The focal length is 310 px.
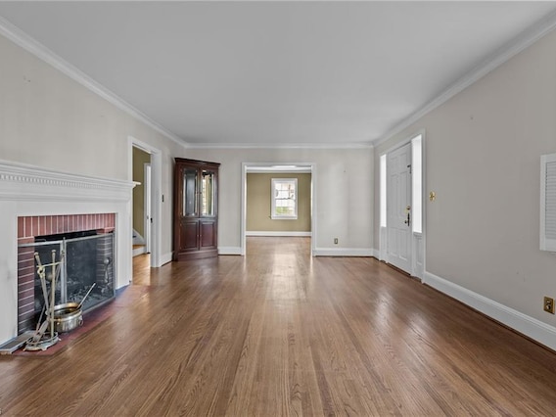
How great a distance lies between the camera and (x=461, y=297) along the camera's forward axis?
3606mm

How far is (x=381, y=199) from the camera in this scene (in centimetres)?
663

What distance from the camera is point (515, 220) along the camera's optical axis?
2.80 m

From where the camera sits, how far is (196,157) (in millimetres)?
7150

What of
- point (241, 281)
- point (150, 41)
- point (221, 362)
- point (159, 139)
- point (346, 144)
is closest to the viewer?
point (221, 362)

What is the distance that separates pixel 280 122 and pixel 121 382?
4.32m

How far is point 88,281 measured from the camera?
3407 millimetres

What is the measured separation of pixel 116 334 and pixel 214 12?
268 centimetres

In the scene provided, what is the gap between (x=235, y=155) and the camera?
7.14 m

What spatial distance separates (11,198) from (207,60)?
204 centimetres

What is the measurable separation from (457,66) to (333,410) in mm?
3297

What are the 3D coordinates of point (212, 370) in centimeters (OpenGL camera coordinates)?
(-43, -106, -205)

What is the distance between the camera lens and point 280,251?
7.98m

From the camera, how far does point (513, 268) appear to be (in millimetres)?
2827

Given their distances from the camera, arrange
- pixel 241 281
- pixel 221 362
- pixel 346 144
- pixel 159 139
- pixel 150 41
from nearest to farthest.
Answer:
pixel 221 362, pixel 150 41, pixel 241 281, pixel 159 139, pixel 346 144

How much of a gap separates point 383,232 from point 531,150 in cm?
401

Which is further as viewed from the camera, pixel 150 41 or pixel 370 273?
pixel 370 273

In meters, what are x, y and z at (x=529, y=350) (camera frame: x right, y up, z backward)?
(1.88, -1.07, -2.39)

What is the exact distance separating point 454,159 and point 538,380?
2478 millimetres

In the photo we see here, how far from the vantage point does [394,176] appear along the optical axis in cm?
581

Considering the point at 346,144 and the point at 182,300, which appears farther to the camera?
the point at 346,144

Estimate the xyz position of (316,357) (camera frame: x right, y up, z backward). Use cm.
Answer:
(27, -106, -225)

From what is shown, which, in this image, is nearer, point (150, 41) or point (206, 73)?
point (150, 41)
